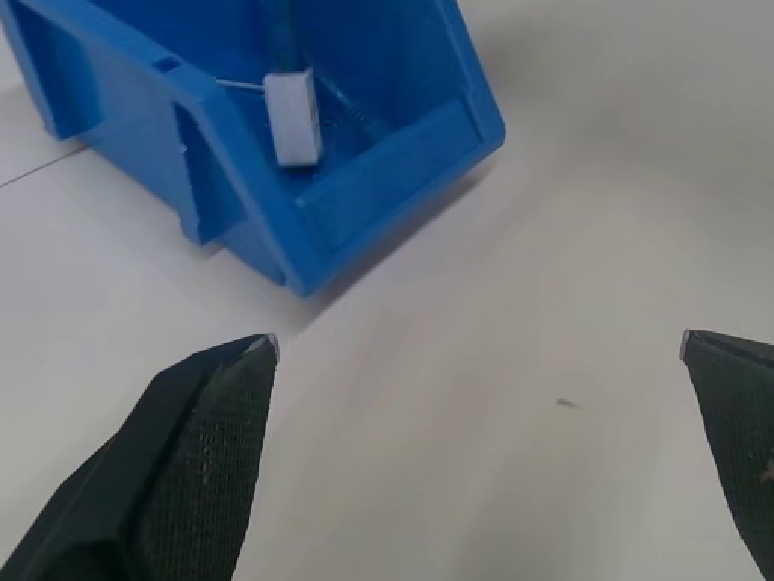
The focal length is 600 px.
The longest measurement of the small white block is around 4 centimetres.
In reality, the small white block is 2 centimetres wide.
